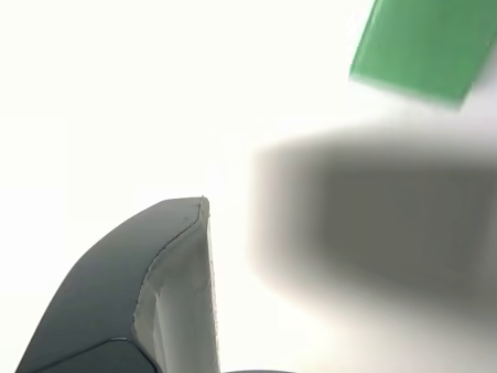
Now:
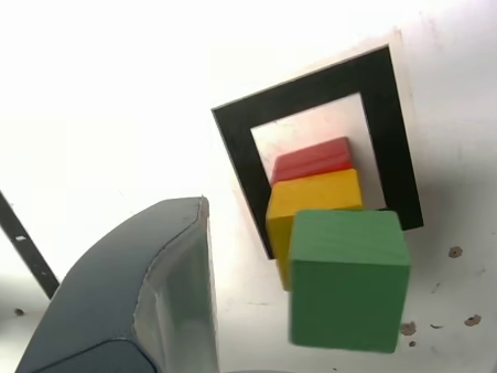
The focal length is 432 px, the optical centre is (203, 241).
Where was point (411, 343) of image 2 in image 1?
out of view
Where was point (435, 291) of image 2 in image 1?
out of view
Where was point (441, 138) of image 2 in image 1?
out of view
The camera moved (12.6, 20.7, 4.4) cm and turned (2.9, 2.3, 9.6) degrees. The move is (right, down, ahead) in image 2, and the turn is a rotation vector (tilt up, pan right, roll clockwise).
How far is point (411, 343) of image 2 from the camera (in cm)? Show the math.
In image 1: out of view, so can't triangulate
Depth by eye ≈ 30.1 cm
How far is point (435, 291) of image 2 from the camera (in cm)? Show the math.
In image 1: out of view, so can't triangulate
Depth by eye ≈ 27.5 cm
